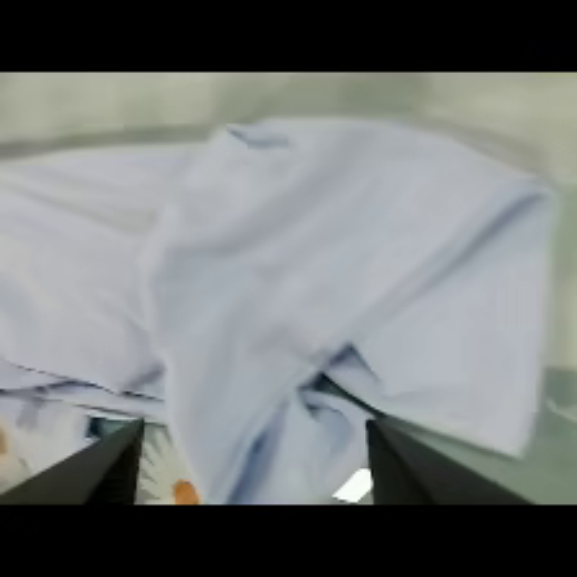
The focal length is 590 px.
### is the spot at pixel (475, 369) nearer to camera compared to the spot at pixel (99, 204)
Yes

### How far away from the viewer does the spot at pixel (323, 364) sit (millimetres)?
324 millimetres

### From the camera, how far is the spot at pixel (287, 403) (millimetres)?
346 millimetres

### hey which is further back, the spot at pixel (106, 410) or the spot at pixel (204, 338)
The spot at pixel (106, 410)

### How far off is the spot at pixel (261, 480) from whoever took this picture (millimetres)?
370 millimetres

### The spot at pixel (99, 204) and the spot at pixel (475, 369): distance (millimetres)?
272 millimetres

